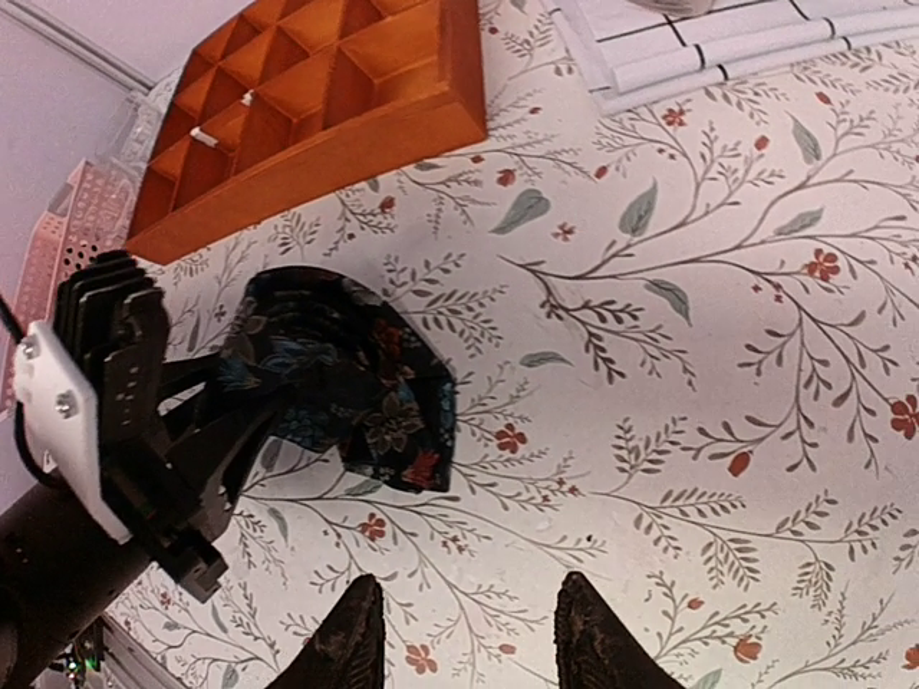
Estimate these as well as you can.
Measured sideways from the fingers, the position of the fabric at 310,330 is 7 cm to the left.
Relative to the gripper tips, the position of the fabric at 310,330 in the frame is higher.
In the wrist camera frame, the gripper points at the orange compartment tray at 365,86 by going up.
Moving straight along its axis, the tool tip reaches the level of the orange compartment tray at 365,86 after 30 cm.
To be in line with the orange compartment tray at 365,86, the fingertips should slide 7 cm to the left.
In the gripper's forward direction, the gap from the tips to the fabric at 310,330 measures 12 cm.
